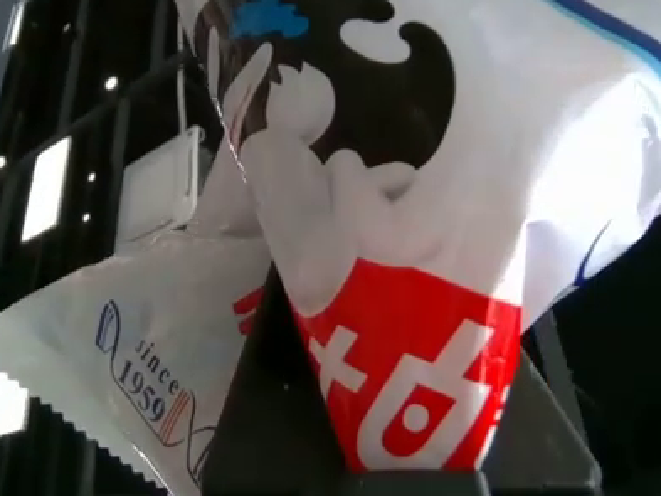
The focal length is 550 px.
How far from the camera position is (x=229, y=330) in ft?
0.363

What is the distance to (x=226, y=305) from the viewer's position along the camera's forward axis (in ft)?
0.368

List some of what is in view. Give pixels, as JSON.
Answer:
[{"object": "candy bag", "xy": [446, 155]}]

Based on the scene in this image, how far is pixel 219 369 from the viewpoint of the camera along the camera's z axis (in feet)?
0.364

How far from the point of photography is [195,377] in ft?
0.370
